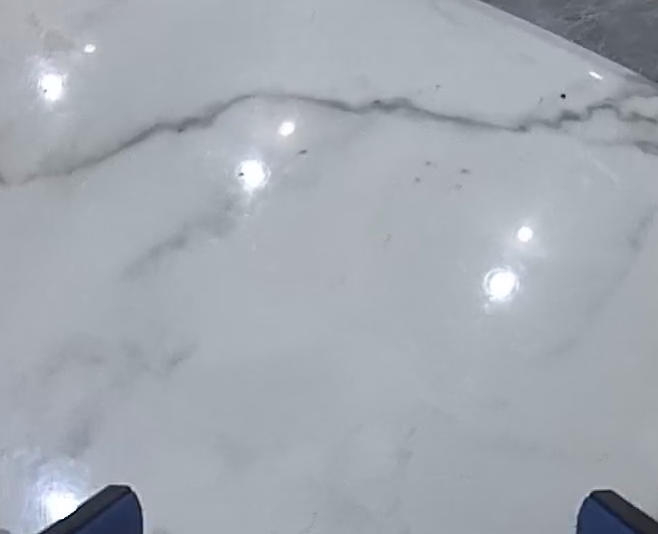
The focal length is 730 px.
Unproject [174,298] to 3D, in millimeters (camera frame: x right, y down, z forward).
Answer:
(-50, 10, 240)

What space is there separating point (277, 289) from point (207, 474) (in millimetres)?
64

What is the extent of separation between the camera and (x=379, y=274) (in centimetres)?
24.7

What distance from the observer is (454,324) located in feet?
0.78

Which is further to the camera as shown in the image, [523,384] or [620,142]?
[620,142]

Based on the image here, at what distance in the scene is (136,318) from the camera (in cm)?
23.6

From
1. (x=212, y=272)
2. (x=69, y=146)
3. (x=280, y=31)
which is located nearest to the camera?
(x=212, y=272)

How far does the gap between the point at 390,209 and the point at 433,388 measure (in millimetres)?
67

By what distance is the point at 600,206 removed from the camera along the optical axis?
265 millimetres

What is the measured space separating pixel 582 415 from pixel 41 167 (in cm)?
21.0

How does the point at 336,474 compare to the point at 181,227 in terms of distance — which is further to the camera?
the point at 181,227

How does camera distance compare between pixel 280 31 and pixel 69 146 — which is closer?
pixel 69 146

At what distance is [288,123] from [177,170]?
4.5 centimetres

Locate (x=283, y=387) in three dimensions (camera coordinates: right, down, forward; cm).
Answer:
(-1.4, 3.7, 22.6)

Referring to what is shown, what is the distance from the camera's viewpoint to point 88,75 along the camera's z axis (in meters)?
0.29

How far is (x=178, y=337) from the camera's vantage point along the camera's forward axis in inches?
9.20

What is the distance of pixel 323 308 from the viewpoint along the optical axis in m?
0.24

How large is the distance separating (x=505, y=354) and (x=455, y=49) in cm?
13.7

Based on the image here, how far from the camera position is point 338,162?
0.886 ft

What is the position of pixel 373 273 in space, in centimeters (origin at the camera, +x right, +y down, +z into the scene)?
(1.5, 0.2, 24.7)

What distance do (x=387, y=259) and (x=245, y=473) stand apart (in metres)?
0.09

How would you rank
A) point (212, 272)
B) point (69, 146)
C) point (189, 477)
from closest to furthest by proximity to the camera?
point (189, 477) → point (212, 272) → point (69, 146)

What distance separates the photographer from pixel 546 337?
0.24 m
